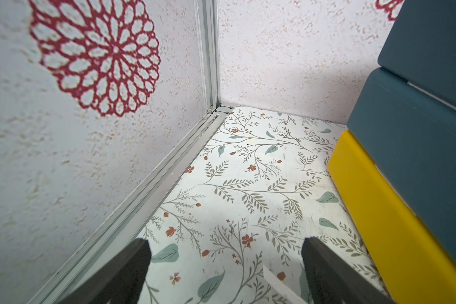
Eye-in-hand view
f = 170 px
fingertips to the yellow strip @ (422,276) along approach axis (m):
0.013
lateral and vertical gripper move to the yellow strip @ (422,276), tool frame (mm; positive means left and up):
-147, -51
